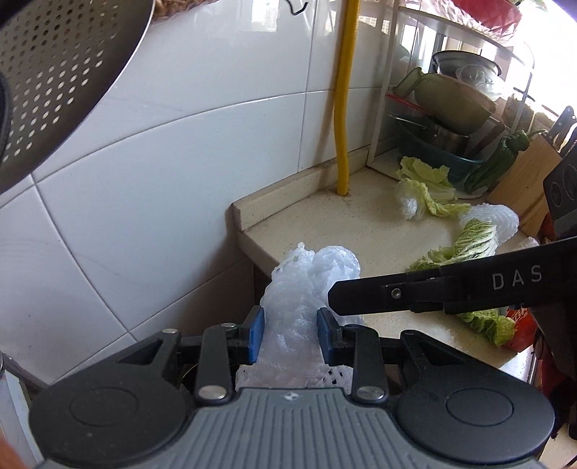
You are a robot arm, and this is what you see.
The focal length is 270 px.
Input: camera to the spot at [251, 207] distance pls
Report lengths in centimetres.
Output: approximately 35.1 centimeters
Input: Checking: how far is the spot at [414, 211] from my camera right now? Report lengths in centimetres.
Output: approximately 39.2 centimeters
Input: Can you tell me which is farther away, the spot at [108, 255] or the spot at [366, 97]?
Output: the spot at [366, 97]
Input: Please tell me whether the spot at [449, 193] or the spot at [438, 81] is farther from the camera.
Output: the spot at [449, 193]
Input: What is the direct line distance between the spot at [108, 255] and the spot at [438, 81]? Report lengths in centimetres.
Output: approximately 57.7 centimeters
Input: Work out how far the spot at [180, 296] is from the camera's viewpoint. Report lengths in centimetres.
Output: approximately 36.4 centimeters
